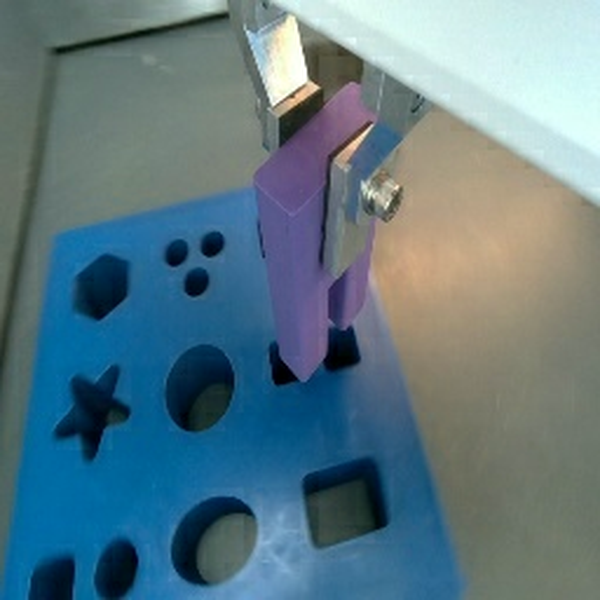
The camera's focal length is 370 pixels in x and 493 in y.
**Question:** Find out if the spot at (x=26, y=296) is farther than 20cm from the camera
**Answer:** Yes

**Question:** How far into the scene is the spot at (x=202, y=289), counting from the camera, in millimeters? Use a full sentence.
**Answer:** The z-distance from the camera to the spot at (x=202, y=289) is 270mm.

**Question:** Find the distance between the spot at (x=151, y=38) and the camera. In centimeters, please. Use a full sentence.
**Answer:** The distance between the lens and the spot at (x=151, y=38) is 47.0cm.

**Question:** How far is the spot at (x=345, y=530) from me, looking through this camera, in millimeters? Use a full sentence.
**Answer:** In this image, the depth of the spot at (x=345, y=530) is roughly 232mm.

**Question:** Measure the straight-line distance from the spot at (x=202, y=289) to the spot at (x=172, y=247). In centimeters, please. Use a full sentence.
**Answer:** The distance from the spot at (x=202, y=289) to the spot at (x=172, y=247) is 3.4cm.

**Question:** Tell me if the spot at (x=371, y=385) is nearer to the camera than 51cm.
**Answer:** Yes

